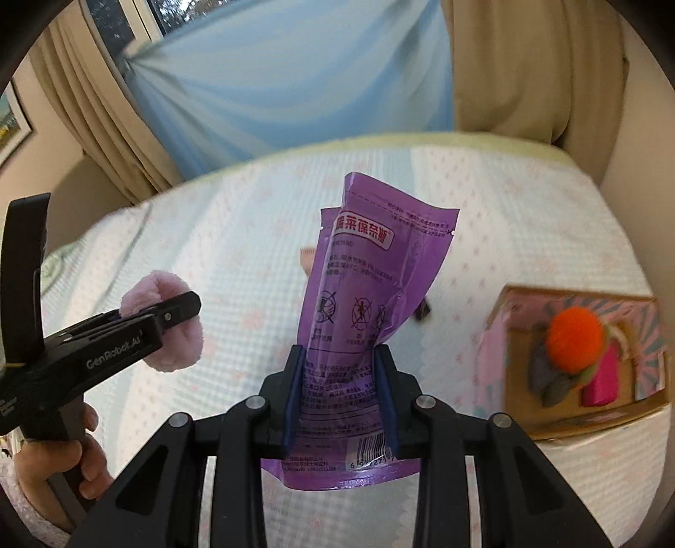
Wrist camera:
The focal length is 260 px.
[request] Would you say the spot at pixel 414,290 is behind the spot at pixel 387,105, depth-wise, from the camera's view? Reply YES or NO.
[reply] NO
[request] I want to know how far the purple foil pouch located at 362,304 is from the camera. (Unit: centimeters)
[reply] 11.6 centimetres
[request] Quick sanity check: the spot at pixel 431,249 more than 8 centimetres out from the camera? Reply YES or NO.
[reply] YES
